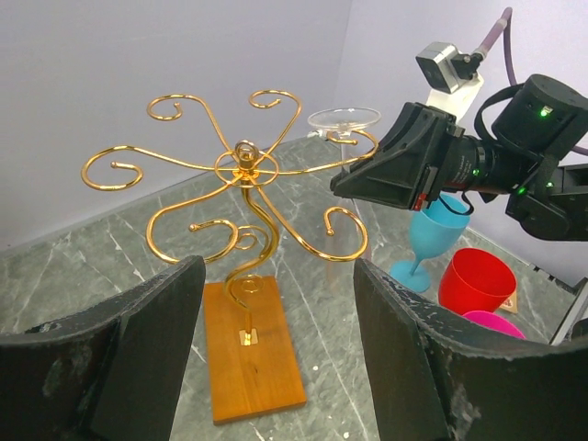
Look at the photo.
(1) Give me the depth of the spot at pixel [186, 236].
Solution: ~27.0 in
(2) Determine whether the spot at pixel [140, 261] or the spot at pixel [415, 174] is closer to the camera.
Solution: The spot at pixel [415, 174]
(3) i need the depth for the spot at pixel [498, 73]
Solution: ~26.3 in
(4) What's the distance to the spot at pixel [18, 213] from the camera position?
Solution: ~24.3 in
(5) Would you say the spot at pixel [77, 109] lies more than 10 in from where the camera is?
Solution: Yes
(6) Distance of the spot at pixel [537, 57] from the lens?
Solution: ~24.3 in
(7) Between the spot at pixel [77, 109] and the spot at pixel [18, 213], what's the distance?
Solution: ~8.3 in
